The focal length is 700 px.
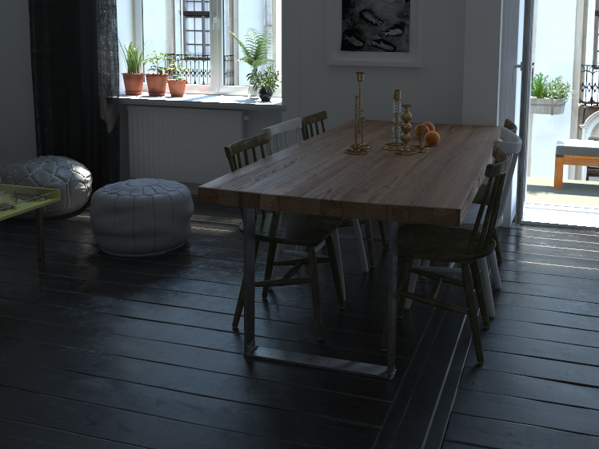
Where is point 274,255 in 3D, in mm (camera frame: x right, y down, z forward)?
(-118, 144, 3487)

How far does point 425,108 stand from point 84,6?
274cm

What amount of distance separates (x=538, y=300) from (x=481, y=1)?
193cm

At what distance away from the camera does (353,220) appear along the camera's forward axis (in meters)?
3.84

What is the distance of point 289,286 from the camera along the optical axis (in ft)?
12.3

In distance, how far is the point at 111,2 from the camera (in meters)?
5.28

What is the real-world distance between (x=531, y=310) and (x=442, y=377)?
33.5 inches

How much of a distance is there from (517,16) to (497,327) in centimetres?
220

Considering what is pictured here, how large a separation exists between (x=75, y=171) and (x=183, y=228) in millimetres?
1243

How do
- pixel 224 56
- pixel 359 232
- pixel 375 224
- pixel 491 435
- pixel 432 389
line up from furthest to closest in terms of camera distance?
pixel 224 56, pixel 375 224, pixel 359 232, pixel 432 389, pixel 491 435

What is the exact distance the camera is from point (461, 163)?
3237mm

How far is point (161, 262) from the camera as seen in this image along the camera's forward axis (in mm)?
4141

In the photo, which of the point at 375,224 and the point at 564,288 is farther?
the point at 375,224

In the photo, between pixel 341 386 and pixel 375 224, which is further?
pixel 375 224

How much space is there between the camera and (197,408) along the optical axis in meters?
2.64

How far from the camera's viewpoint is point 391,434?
8.05 ft

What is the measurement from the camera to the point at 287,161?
129 inches

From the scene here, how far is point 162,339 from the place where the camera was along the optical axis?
3.18 meters

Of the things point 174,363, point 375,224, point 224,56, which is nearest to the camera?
point 174,363

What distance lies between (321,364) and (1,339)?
139 centimetres

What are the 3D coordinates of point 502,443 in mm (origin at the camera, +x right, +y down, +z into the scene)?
(664, 704, 2396)

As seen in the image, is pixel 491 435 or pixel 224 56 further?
pixel 224 56

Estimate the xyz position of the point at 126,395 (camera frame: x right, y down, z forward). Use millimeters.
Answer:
(-625, 610, 2731)
